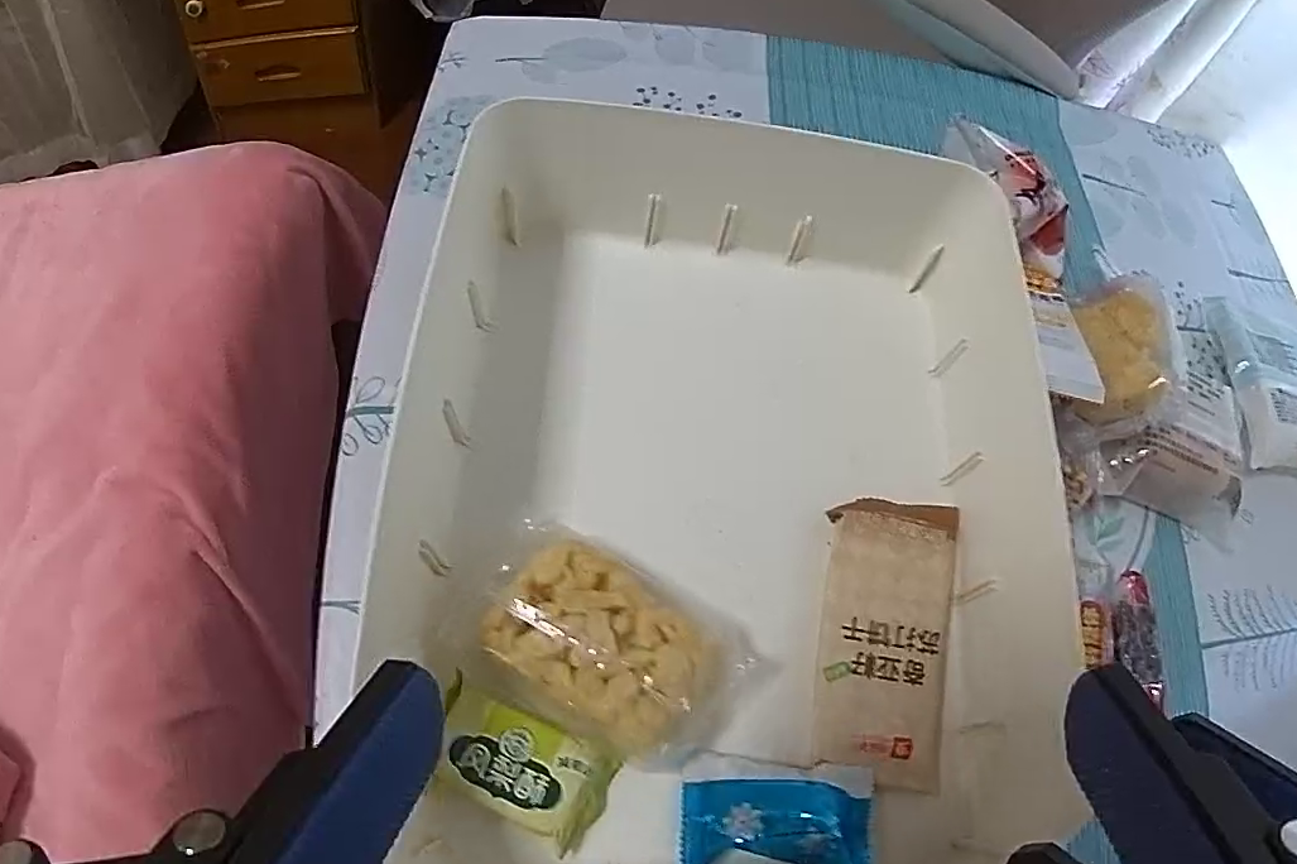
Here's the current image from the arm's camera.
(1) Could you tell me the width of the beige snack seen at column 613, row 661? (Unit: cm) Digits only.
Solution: 8.6
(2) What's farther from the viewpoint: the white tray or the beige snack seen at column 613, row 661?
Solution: white tray
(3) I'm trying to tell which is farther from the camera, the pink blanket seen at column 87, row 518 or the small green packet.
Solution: pink blanket
